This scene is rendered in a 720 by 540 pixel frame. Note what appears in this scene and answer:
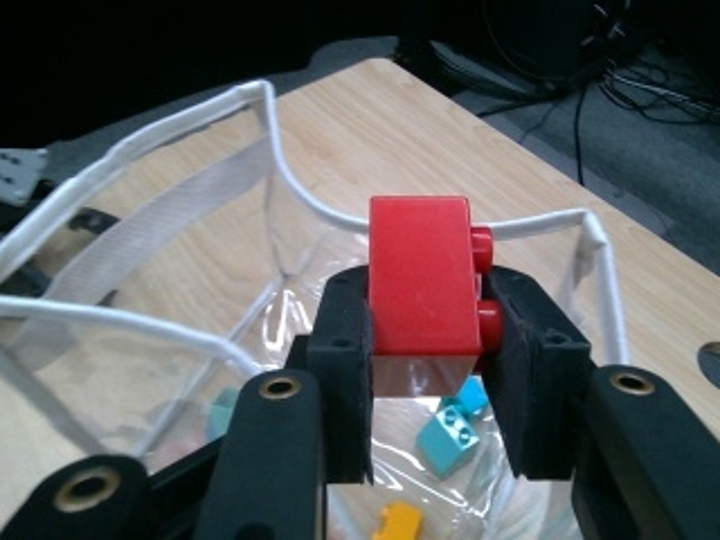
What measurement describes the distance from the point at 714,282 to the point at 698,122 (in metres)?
1.540

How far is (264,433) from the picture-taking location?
0.061 metres

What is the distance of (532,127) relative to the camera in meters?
1.604

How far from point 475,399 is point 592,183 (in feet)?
4.307

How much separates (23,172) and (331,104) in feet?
1.130

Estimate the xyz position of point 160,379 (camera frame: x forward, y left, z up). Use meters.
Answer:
(0.389, 0.155, -0.085)

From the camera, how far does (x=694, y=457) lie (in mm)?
53

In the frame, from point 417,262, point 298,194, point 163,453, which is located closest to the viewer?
point 417,262

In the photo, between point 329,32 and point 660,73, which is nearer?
point 329,32

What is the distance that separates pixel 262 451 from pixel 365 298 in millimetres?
42

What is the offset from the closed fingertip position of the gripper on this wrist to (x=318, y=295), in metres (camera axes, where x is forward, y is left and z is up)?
(0.320, 0.051, -0.014)

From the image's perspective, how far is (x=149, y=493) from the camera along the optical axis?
0.058 meters

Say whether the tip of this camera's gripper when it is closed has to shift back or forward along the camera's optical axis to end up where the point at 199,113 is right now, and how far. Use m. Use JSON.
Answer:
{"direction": "forward", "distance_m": 0.153}

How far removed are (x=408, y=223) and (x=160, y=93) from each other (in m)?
1.513

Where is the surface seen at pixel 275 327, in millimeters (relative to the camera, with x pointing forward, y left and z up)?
(414, 70, -48)

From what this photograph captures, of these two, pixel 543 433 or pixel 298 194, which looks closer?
pixel 543 433

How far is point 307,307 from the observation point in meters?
0.425

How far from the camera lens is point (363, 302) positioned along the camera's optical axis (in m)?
0.091

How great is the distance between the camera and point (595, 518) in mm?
65

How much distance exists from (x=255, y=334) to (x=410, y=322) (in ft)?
1.098

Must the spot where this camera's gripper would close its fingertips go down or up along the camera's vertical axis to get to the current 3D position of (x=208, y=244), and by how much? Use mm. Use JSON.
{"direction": "up", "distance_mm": 33}

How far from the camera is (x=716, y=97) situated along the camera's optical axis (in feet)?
5.444

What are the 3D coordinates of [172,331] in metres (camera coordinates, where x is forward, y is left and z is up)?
(0.178, 0.067, -0.022)

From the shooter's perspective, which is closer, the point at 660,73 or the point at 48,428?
the point at 48,428

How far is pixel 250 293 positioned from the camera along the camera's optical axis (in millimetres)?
435

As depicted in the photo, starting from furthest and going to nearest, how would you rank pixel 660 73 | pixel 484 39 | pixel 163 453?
pixel 660 73, pixel 484 39, pixel 163 453

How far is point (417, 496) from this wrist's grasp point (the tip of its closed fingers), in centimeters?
26.5
